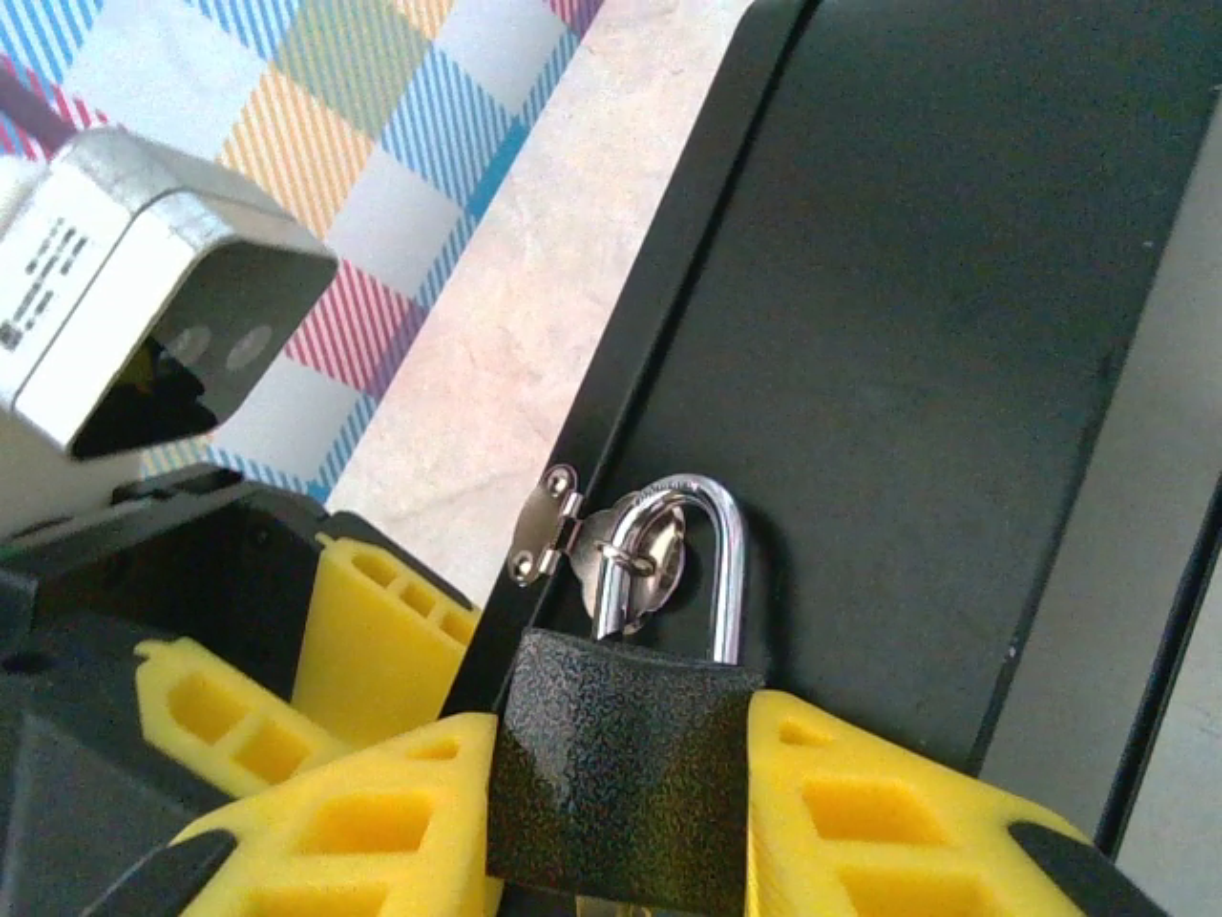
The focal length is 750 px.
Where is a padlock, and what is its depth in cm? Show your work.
Pixel: (617, 801)
Edges: (513, 679), (749, 700)
Size in the image = sqrt((749 - 513)^2 + (700 - 679)^2) = 237 px
Real size: about 2.9 cm
Depth = focal length * real size / size in the image = 750 * 2.9 / 237 = 9.2 cm
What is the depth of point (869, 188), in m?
0.12
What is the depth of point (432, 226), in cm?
61.2
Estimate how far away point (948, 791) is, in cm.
6.7
